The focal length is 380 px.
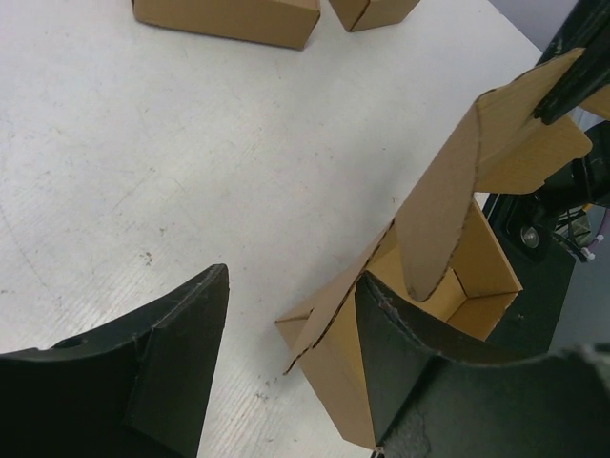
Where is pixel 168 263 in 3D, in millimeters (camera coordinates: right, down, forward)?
(-115, 26, 319)

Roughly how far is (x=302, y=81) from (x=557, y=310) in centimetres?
41.8

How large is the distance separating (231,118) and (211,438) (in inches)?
11.38

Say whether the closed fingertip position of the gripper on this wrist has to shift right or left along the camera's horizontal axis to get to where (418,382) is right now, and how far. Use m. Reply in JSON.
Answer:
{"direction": "right", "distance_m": 0.025}

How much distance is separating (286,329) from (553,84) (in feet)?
0.807

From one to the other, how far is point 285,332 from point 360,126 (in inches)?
9.82

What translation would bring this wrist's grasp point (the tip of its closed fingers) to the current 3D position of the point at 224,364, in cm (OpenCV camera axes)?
(-6.1, 9.2, 16.4)

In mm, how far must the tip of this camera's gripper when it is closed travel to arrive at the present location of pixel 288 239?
215

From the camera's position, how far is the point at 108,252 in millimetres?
305

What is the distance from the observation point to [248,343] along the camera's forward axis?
32.5 cm

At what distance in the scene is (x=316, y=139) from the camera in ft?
1.330

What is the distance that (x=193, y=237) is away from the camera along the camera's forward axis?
0.332 metres

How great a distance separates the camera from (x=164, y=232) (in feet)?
1.064

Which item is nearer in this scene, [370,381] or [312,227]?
[370,381]

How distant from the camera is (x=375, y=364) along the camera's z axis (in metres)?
0.105

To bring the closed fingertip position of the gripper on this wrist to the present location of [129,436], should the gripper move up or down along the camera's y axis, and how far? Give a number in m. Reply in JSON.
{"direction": "down", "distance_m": 0.022}

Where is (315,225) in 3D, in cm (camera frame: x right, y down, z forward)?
(1.3, -0.8, 37.8)

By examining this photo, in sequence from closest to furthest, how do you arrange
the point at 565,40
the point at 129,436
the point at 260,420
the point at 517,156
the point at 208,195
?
the point at 129,436, the point at 565,40, the point at 517,156, the point at 260,420, the point at 208,195

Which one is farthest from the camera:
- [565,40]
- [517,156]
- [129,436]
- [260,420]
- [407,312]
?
[260,420]

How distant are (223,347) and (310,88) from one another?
0.949 feet

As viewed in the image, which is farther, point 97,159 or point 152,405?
point 97,159

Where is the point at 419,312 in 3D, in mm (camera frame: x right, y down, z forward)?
(31, 21, 98)

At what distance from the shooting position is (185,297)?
10.8 cm

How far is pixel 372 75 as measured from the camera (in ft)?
1.503

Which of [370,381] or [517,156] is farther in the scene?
[517,156]

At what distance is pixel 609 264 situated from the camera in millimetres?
530

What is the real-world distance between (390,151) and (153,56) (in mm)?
270
